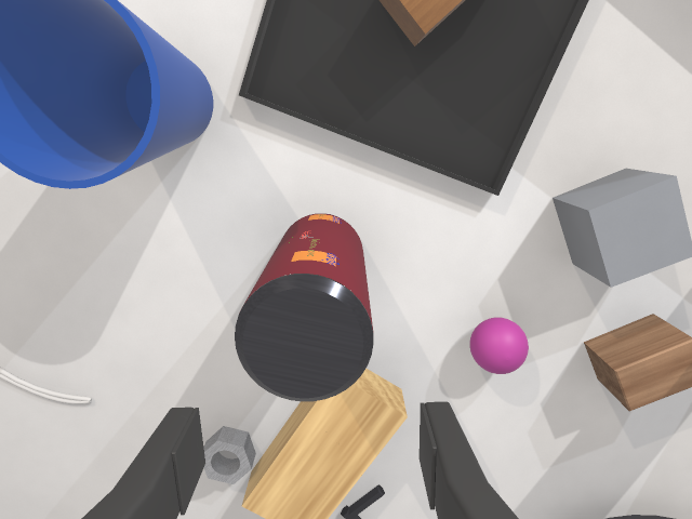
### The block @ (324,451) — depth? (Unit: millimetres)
308 mm

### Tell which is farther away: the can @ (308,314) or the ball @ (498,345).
The ball

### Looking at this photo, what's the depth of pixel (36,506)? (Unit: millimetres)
361 mm

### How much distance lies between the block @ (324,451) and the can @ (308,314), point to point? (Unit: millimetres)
169 mm

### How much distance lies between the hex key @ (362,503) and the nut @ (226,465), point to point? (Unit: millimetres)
103 mm

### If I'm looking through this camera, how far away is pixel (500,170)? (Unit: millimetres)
289 mm

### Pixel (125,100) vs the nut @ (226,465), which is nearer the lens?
Pixel (125,100)

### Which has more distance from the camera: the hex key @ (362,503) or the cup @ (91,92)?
The hex key

